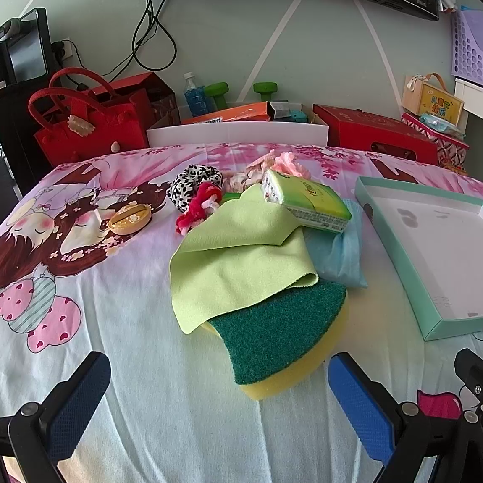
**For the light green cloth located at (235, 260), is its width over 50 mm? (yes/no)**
yes

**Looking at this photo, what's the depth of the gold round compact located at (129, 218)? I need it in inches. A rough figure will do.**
Close to 11 in.

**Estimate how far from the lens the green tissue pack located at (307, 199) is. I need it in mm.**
171 mm or so.

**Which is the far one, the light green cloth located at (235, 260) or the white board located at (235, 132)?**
The white board, I'd say.

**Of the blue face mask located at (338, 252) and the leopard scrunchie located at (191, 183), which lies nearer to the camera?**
Going with the blue face mask.

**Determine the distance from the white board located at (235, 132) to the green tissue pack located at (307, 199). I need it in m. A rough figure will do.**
Estimated: 0.41 m.

